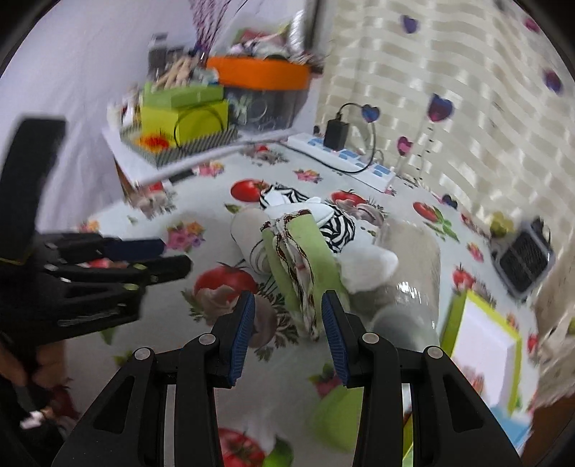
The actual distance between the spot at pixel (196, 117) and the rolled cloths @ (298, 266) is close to 17 in.
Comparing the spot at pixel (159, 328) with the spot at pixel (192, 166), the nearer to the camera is the spot at pixel (159, 328).
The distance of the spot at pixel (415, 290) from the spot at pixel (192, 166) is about 17 in.
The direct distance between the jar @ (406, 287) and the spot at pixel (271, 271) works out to 5 in.
